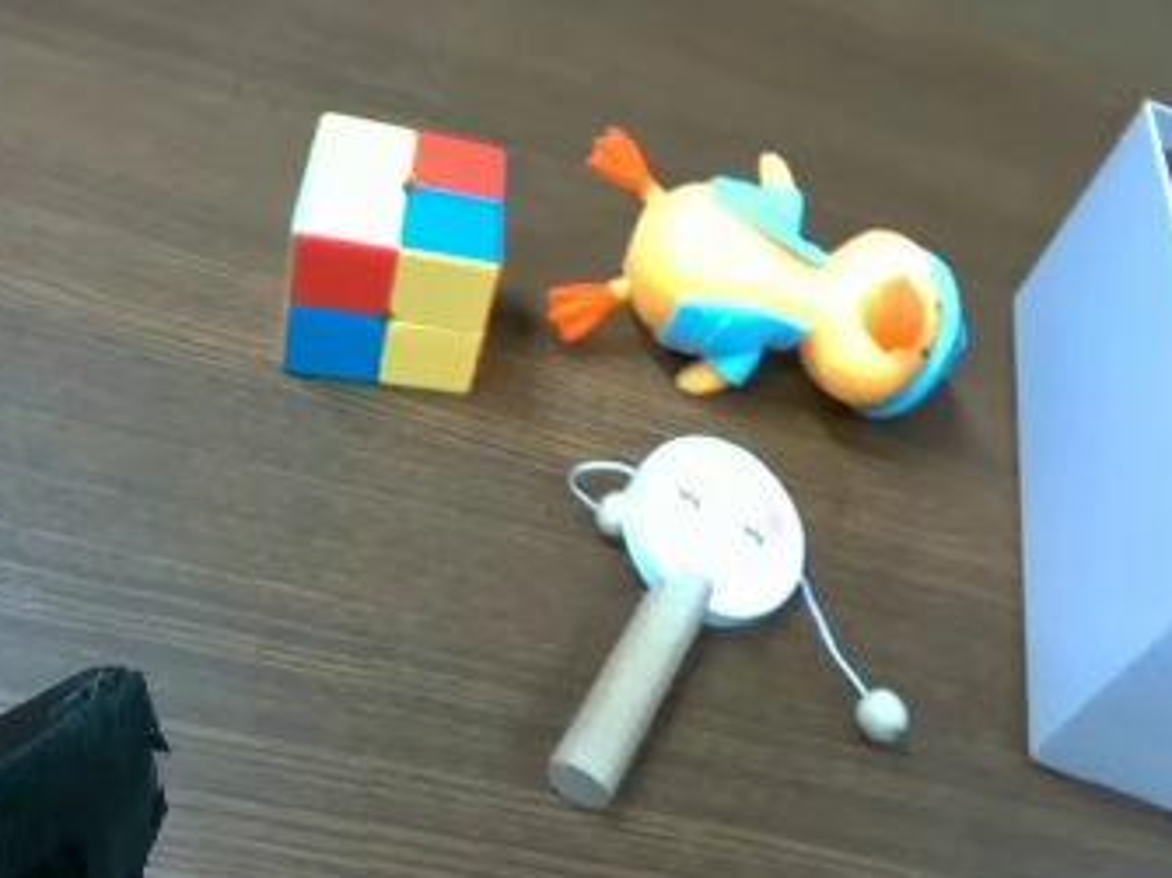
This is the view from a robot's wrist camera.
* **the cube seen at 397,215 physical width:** 4.8 cm
